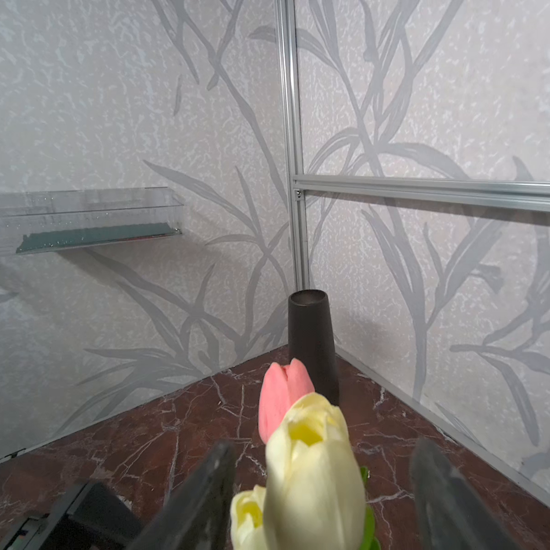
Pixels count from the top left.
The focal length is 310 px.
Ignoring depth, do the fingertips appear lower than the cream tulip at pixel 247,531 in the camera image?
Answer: No.
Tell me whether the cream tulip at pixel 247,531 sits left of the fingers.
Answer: yes
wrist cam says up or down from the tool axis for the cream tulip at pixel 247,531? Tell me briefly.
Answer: Down, toward the cream tulip at pixel 247,531.
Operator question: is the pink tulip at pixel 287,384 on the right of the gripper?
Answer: no
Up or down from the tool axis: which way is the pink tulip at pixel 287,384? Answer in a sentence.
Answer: The gripper should go down.
